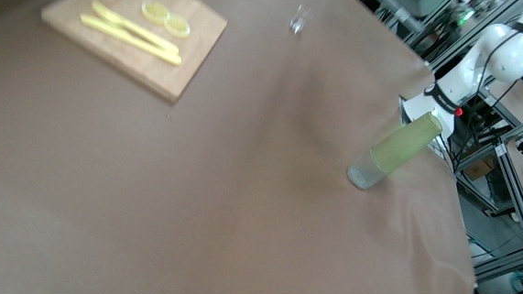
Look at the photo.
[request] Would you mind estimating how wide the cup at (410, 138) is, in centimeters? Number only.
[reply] 6.5
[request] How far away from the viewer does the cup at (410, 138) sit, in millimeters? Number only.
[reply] 732
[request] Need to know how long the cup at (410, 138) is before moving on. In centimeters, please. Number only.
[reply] 23.6
